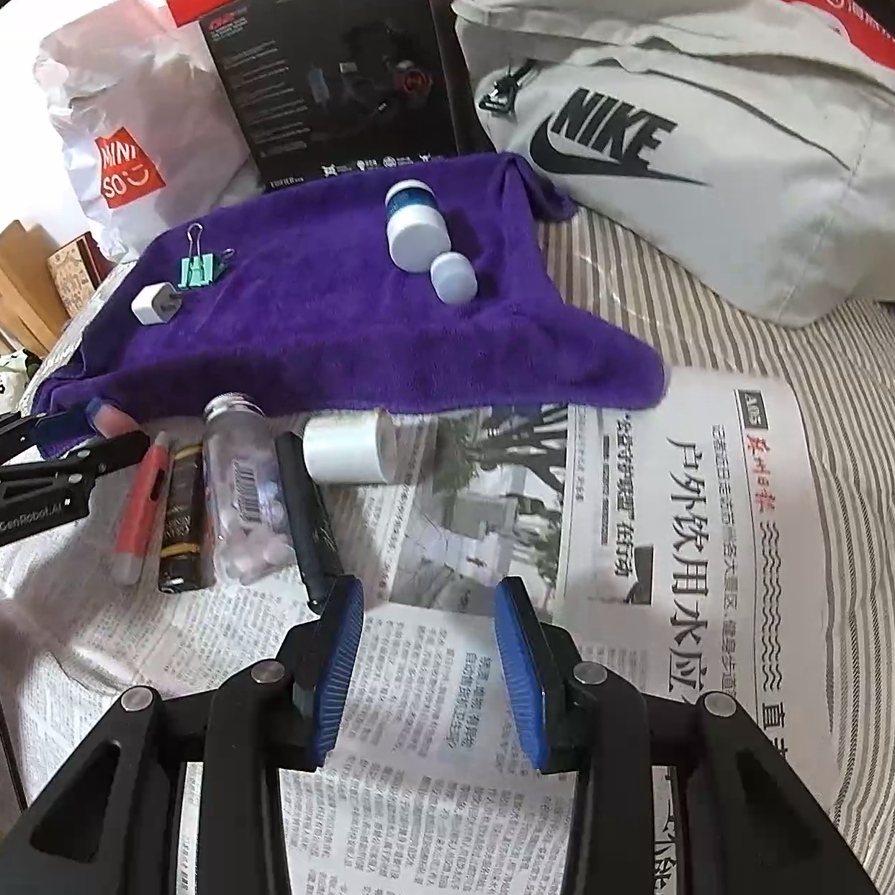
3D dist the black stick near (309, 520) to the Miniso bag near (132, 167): 0.402 m
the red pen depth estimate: 0.192 m
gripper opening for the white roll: 0.038 m
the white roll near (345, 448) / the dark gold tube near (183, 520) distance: 0.090 m
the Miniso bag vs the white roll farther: the Miniso bag
